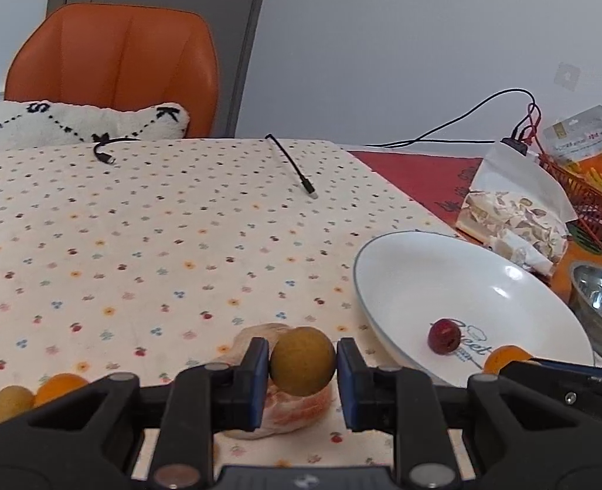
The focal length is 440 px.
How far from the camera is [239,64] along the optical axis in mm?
1807

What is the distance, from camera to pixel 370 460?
217mm

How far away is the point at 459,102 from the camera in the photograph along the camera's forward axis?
1.01 m

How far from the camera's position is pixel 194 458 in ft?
0.21

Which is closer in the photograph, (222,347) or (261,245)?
(222,347)

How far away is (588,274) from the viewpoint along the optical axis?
0.41 m

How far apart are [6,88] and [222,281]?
2.526 ft

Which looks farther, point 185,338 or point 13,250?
point 13,250

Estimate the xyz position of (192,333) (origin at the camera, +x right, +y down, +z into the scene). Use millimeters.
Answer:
(-70, 57, 271)

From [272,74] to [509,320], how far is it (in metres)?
1.55

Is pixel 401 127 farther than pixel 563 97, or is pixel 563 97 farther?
pixel 401 127

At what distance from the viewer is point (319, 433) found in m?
0.23

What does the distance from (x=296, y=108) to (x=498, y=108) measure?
0.83m

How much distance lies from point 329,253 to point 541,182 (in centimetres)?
27.6

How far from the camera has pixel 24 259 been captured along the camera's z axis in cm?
28.5

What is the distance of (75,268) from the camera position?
29.5 cm

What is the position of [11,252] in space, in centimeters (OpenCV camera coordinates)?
(-22.7, 0.5, 28.8)

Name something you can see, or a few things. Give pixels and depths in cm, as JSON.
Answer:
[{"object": "tablecloth", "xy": [76, 252], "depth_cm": 31.0}, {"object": "chair", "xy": [117, 64], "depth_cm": 84.4}, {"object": "peeled pomelo segments", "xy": [293, 408], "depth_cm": 21.4}, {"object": "brown longan", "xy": [303, 361], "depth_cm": 14.4}]
